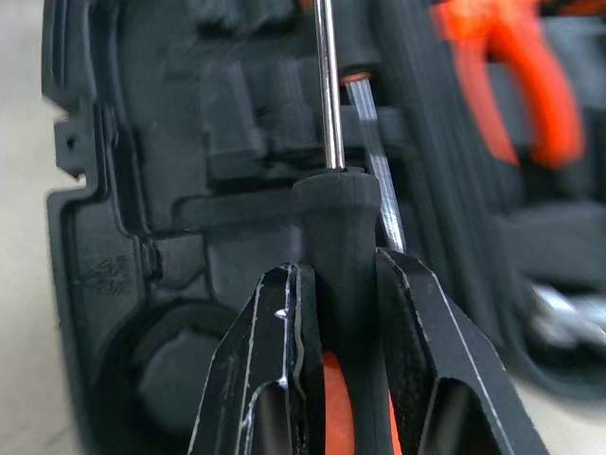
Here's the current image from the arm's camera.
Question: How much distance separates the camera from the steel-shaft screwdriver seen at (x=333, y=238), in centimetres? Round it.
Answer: 9 centimetres

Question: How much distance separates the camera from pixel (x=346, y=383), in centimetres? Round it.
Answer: 8 centimetres

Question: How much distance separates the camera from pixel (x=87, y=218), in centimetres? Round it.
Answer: 13 centimetres

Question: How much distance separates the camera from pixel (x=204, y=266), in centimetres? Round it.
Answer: 14 centimetres

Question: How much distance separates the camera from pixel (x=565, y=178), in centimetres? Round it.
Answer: 16 centimetres

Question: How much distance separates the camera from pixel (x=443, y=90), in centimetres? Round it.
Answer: 15 centimetres

